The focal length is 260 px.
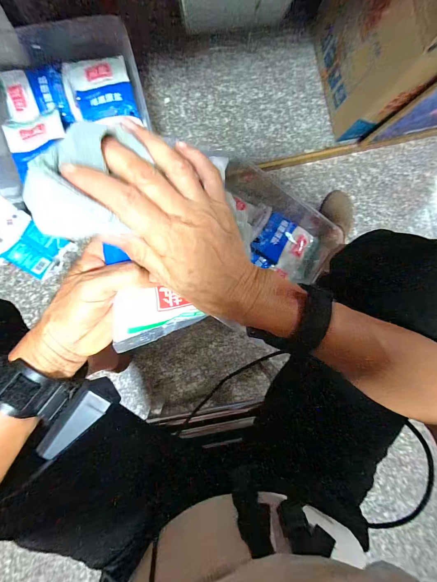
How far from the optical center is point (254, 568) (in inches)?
8.92

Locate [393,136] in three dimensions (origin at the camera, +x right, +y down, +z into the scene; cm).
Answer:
(43.4, -38.4, 65.4)

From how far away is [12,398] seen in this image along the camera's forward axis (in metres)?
0.199

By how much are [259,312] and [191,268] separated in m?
0.065

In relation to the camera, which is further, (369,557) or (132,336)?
(369,557)

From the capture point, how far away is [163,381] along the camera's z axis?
66.4 centimetres

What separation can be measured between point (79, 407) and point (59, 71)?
65.8 centimetres

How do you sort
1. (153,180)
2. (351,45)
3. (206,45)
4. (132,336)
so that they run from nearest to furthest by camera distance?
(153,180) < (132,336) < (351,45) < (206,45)

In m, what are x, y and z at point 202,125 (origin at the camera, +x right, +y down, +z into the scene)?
(-0.040, -0.406, 0.646)

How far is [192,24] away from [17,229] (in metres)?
0.595

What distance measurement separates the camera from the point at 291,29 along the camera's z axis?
0.640 metres

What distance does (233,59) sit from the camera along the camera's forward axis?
645 millimetres

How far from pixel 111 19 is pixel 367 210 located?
2.418 ft

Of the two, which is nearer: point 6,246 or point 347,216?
point 6,246

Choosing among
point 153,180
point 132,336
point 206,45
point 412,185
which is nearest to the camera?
point 153,180

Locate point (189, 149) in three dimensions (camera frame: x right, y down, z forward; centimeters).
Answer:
(-2.2, -10.9, 20.4)

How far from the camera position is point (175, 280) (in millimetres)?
196

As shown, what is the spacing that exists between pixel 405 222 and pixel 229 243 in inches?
27.88

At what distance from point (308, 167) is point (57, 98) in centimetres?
58.0

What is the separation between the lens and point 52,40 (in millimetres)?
554

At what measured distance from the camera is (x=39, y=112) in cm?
53.7

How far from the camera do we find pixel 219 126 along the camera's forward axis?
64.9 centimetres

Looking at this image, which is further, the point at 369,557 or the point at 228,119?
the point at 369,557
